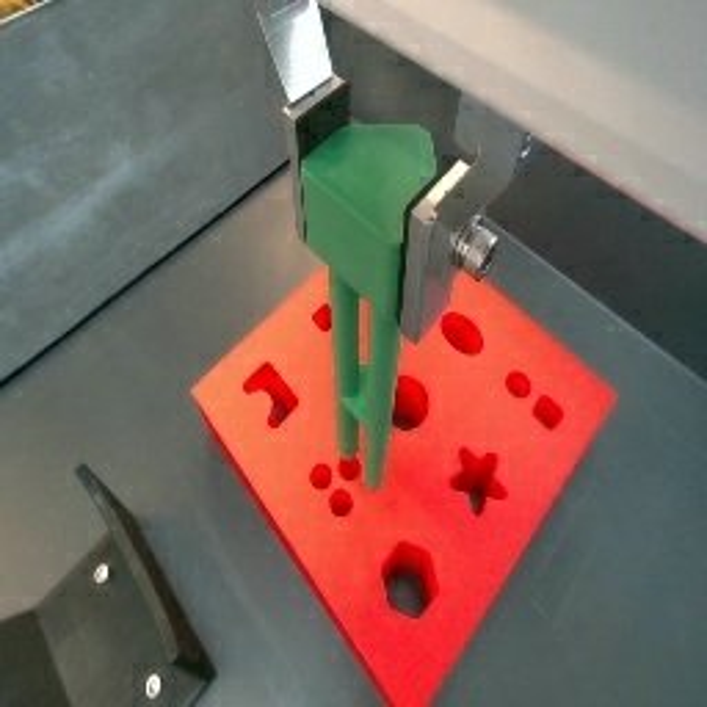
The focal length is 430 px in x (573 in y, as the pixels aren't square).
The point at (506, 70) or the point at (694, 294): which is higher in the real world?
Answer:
the point at (506, 70)
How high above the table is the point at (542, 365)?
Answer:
49 millimeters
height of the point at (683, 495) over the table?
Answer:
0 millimeters
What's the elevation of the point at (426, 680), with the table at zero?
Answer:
51 millimeters
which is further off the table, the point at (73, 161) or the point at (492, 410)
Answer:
the point at (73, 161)
